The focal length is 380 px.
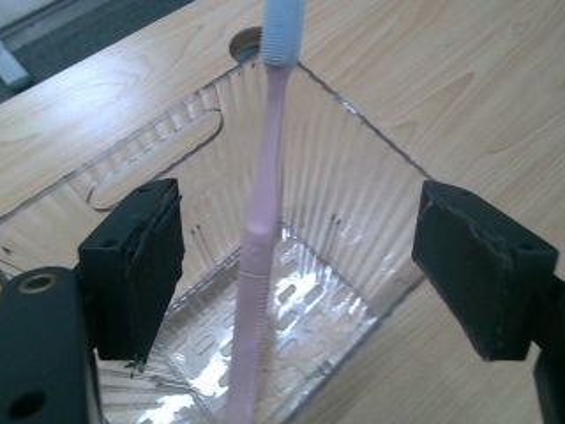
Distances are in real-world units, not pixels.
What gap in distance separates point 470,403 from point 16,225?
0.667ft

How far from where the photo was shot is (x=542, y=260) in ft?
0.231

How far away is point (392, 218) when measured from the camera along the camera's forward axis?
141 millimetres

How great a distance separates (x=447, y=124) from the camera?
266 mm

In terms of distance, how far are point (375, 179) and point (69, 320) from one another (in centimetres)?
10.4

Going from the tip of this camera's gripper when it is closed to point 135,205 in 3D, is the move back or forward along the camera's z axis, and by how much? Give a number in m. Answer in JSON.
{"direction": "back", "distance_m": 0.019}

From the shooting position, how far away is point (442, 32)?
311 mm

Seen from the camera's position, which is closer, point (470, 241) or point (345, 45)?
point (470, 241)

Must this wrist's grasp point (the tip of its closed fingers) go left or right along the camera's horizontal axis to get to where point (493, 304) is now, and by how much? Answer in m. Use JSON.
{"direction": "right", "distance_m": 0.039}

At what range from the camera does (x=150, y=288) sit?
3.32 inches

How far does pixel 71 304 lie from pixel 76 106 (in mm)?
254

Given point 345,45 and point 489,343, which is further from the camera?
point 345,45

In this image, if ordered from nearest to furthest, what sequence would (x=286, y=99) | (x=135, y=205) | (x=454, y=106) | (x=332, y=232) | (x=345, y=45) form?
(x=135, y=205)
(x=286, y=99)
(x=332, y=232)
(x=454, y=106)
(x=345, y=45)

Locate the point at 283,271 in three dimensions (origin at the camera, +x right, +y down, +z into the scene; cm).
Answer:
(0.0, 3.3, 21.5)

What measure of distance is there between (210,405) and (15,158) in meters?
0.206

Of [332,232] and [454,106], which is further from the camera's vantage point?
[454,106]

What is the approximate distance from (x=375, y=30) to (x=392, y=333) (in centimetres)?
23.9

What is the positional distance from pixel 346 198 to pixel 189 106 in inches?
2.80

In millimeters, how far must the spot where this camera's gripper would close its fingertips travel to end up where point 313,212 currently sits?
82

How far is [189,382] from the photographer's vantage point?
0.186 meters

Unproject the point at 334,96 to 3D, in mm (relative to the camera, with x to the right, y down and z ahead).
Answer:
(17, -38, 126)

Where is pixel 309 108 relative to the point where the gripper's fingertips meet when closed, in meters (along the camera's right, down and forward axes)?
(0.007, -0.032, 0.029)

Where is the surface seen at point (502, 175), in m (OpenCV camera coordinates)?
(0.140, -0.023, 0.246)

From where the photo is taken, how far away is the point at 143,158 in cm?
12.5

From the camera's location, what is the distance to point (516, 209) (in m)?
0.235

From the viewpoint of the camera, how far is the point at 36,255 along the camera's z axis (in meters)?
0.115

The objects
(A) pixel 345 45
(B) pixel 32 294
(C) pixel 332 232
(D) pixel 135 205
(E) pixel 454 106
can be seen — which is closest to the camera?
(B) pixel 32 294
